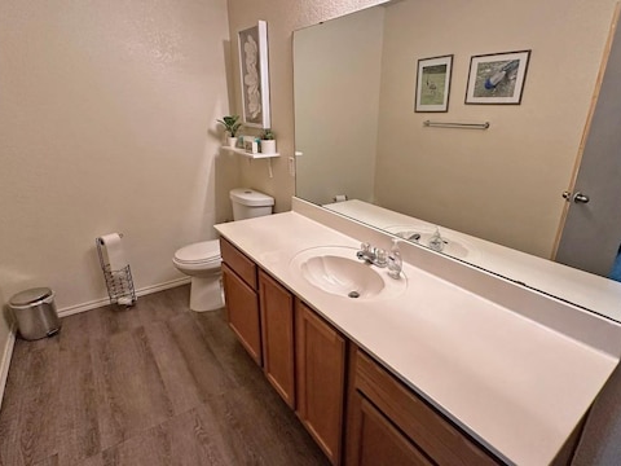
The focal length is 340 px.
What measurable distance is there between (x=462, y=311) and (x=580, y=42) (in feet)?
2.85

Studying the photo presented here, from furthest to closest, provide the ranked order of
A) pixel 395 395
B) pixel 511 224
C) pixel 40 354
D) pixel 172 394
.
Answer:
1. pixel 40 354
2. pixel 172 394
3. pixel 511 224
4. pixel 395 395

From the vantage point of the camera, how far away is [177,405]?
5.94 feet

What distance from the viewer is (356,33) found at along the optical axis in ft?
5.27

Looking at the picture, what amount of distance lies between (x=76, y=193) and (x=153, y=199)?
48 cm

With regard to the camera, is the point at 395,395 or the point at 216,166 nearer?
the point at 395,395

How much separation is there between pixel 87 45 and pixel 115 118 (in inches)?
17.5

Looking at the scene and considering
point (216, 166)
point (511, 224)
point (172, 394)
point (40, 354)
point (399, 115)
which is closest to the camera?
point (511, 224)

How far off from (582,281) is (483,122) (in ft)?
2.00

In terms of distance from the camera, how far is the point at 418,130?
1.38 m

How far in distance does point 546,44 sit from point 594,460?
48.3 inches

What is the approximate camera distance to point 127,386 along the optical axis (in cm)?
196

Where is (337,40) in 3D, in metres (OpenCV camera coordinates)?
(0.15, -1.00, 1.75)

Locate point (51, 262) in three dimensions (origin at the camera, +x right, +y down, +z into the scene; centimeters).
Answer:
(-180, 20, 253)

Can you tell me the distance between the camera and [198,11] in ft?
8.29

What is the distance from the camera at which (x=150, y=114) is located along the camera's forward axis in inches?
101

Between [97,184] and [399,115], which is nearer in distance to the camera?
[399,115]

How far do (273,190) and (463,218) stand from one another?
5.09 feet

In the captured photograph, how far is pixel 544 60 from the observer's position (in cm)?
96

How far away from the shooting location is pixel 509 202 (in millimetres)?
1138

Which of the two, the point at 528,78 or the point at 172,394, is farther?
the point at 172,394

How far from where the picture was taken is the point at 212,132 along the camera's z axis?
9.33 feet

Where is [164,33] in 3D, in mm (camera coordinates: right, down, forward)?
(-1006, -1403, 2467)
